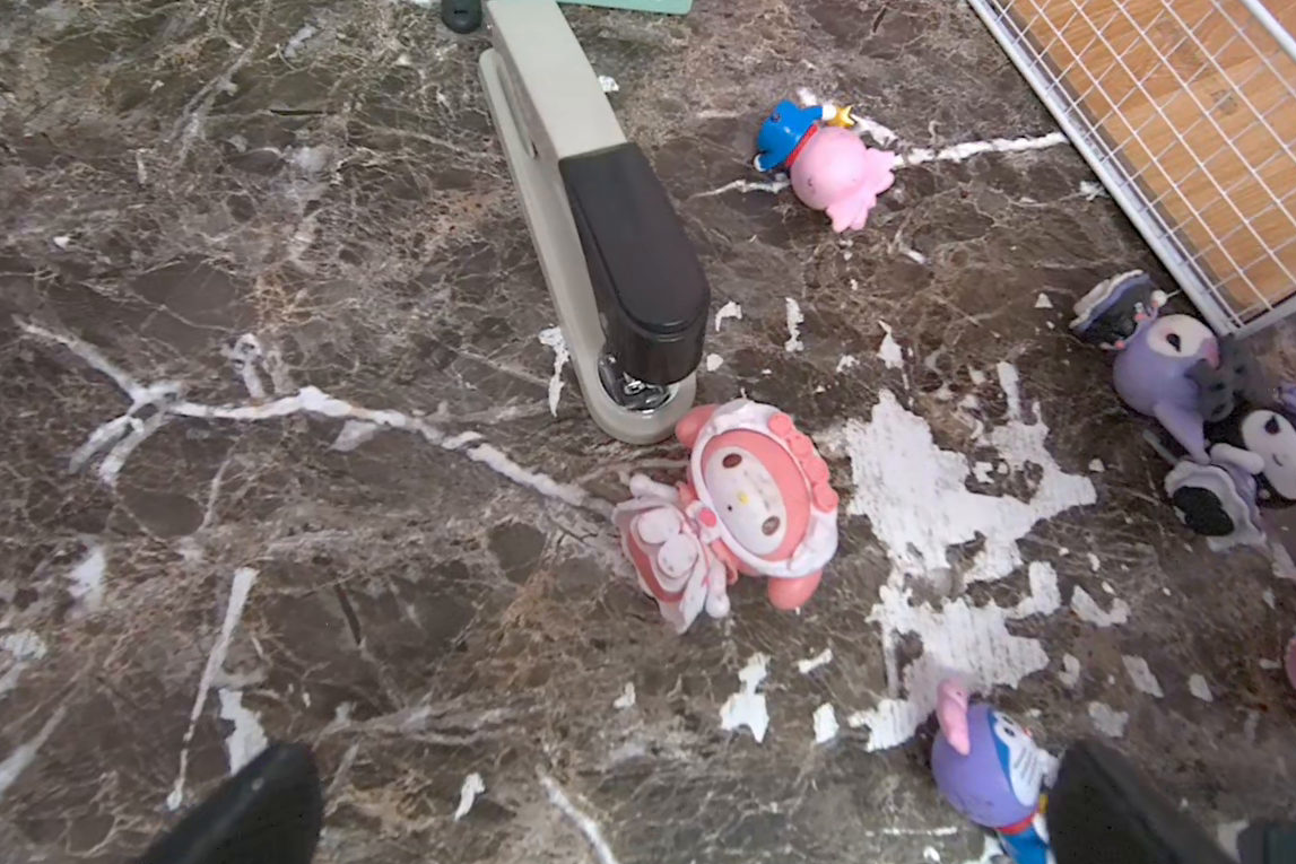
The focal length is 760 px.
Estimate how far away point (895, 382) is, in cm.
27.4
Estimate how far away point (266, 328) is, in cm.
23.9
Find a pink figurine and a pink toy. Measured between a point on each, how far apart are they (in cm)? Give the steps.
Pink figurine: pixel (807, 142), depth ≈ 28.0 cm
Pink toy: pixel (746, 514), depth ≈ 20.7 cm
Gap across the image ≈ 11.7 cm
Depth gap = 28.0 - 20.7 = 7.3 cm
Straight-line distance = √(gap across the image² + depth gap²) = √(11.7² + 7.3²) = 13.8 cm
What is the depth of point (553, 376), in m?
0.250
